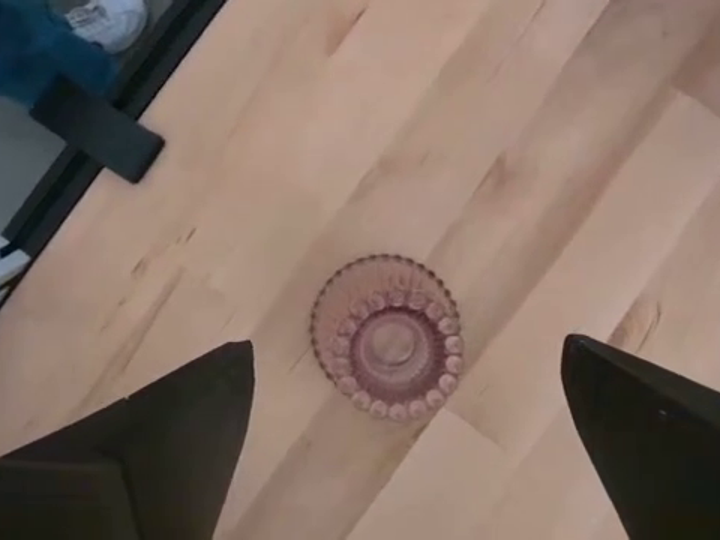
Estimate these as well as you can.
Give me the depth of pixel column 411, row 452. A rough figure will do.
Approx. 0.23 metres.
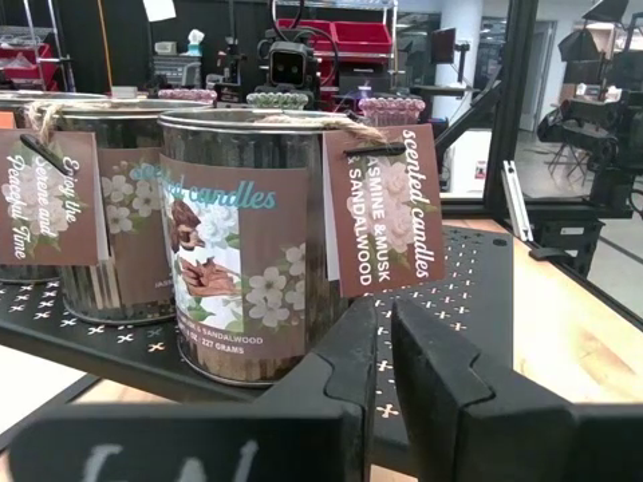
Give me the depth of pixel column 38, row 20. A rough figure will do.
Approx. 3.94 metres.
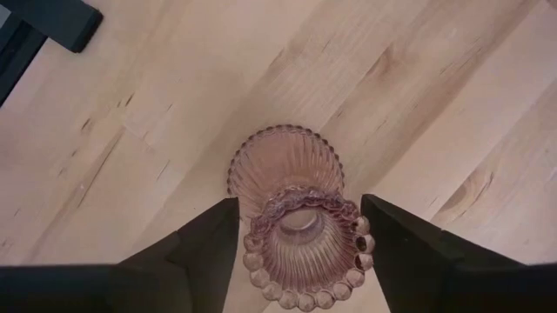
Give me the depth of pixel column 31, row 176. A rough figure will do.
Approx. 0.16 metres.
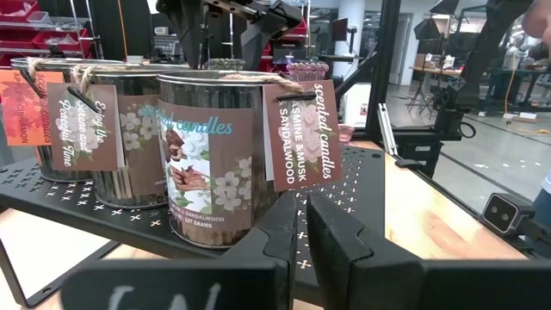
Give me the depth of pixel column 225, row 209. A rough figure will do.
Approx. 0.14 metres.
